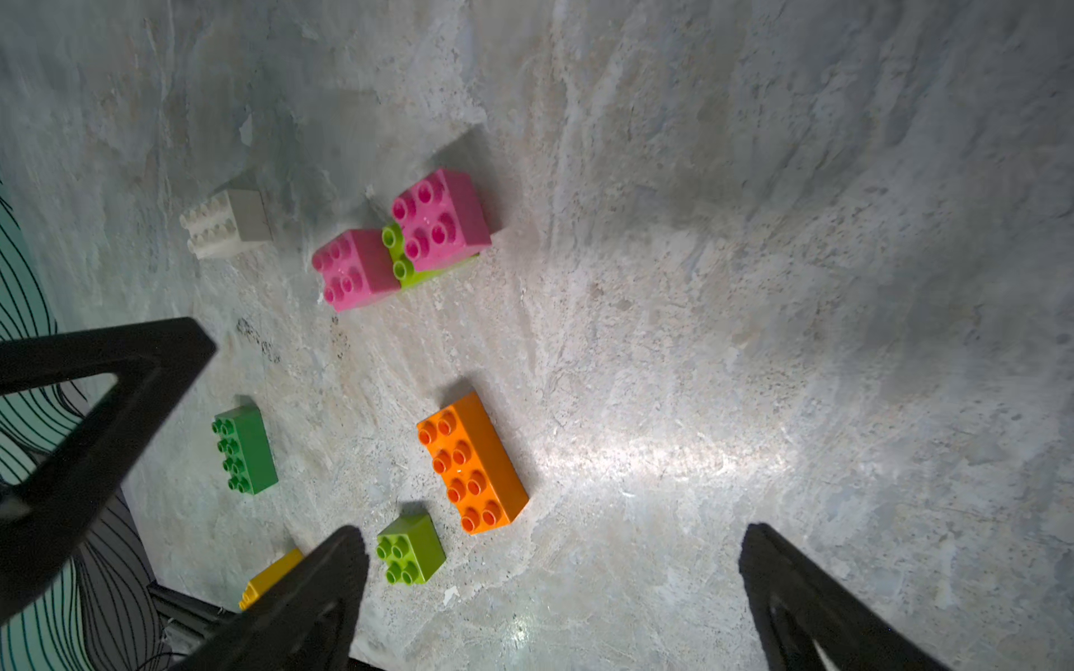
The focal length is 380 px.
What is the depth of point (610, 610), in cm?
20.0
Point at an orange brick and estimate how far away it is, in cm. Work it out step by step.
Location: (456, 434)
Opposite edges: (444, 409), (502, 526)
Apparent size = √((502 - 444)² + (526 - 409)²) = 131 px
True size ≈ 6.3 cm
Depth = focal length × true size / apparent size = 380 × 6.3 / 131 = 18.3 cm
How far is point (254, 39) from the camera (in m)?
0.232
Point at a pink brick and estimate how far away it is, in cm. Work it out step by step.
Location: (438, 215)
Opposite edges: (403, 233), (480, 205)
Apparent size = √((480 - 403)² + (233 - 205)²) = 82 px
True size ≈ 3.6 cm
Depth = focal length × true size / apparent size = 380 × 3.6 / 82 = 16.7 cm
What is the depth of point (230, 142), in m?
0.262
